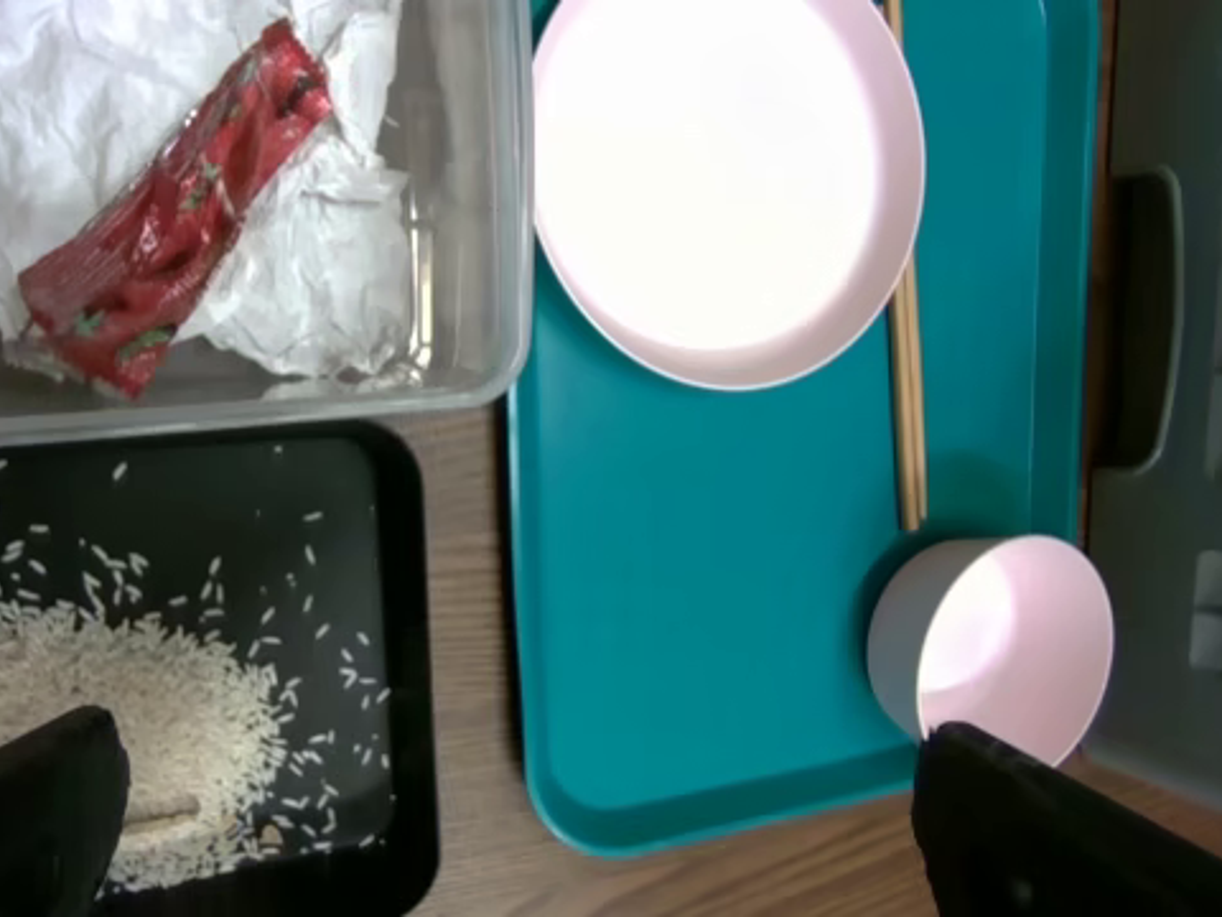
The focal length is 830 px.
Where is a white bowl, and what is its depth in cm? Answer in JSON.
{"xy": [989, 635], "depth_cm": 41.9}
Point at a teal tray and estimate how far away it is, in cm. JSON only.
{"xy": [711, 546], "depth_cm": 37.4}
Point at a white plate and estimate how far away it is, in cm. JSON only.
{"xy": [729, 128], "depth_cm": 35.4}
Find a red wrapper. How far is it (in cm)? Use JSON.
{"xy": [110, 291], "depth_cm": 24.0}
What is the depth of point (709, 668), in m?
0.38
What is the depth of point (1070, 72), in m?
0.40
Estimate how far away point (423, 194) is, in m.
0.31
